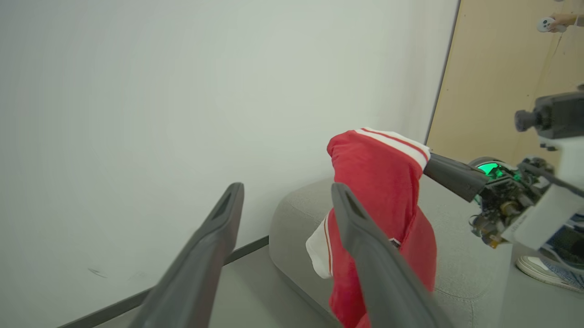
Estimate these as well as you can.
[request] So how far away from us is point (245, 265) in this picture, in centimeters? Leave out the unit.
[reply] 92.2
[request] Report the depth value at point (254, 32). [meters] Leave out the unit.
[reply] 0.705
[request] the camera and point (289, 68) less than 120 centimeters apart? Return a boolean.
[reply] true
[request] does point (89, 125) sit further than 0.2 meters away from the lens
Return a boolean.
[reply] true
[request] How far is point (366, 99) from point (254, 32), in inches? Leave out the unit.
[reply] 29.4
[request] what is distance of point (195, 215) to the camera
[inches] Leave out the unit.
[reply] 29.9
